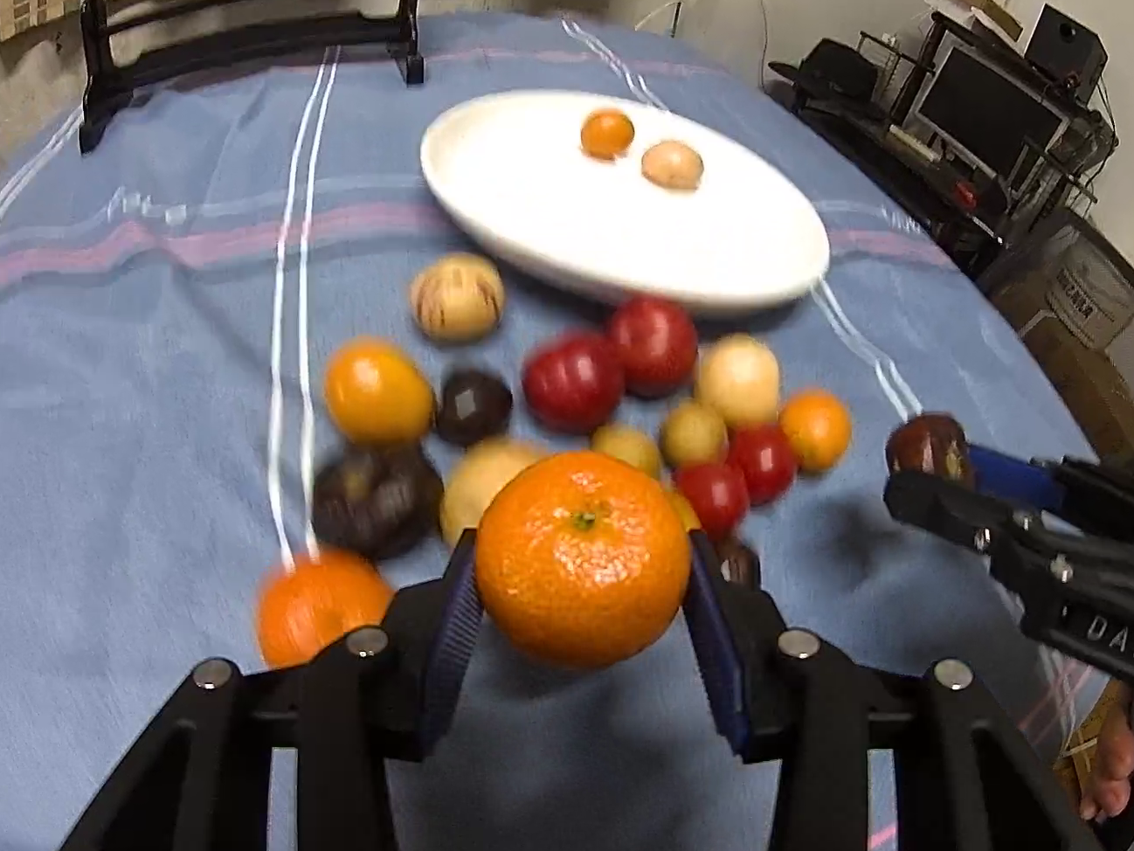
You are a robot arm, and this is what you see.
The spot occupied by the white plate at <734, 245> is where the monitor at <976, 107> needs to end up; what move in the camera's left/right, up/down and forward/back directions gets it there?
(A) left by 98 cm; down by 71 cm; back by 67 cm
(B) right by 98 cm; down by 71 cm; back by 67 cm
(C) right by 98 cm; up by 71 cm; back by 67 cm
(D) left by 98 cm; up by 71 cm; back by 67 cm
A
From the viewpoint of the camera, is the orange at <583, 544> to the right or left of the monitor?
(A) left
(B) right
A
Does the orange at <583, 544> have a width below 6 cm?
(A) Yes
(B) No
A
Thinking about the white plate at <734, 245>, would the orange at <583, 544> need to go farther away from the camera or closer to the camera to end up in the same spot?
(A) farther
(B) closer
A
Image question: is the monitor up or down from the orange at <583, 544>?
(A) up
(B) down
A
